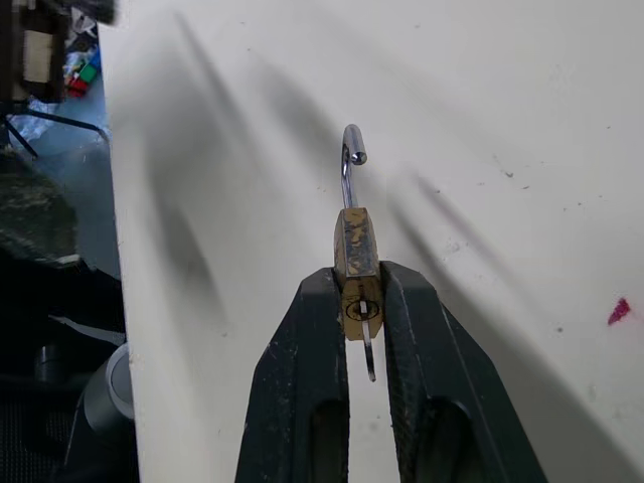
Point (469, 111) sits 5.0 inches from the camera.
The estimated depth of point (396, 378) from the camera is 2.7 inches.
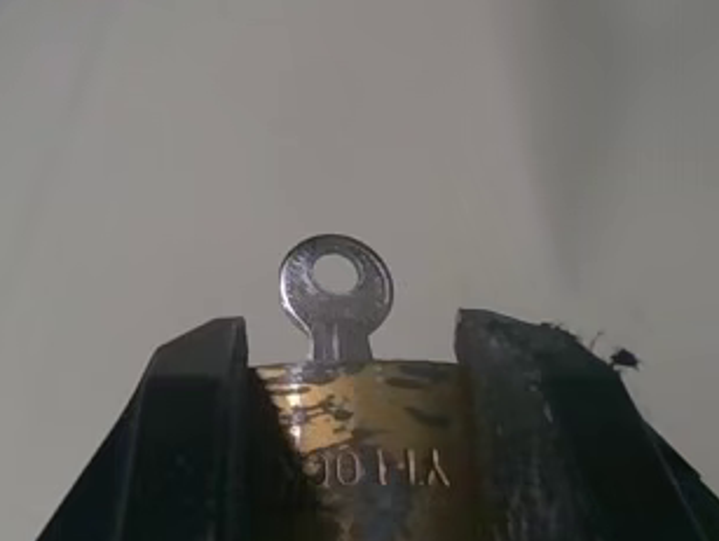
The brass padlock seen at (366, 502) sits 3.4 inches from the camera.
The estimated depth of point (333, 539) from the camera is 3.4 inches.
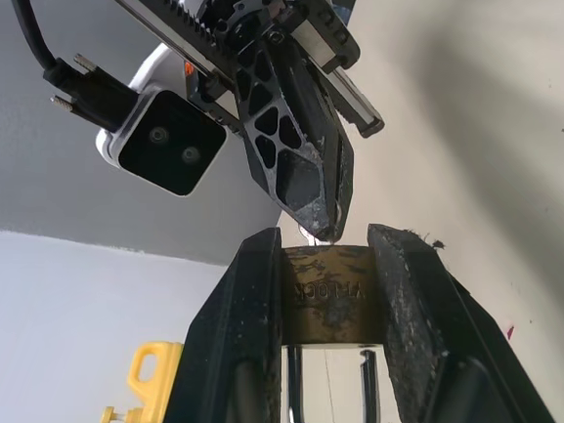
Point (549, 348) sits 5.6 inches from the camera.
The estimated depth of the brass padlock seen at (334, 295) from the camera is 3.5 inches.
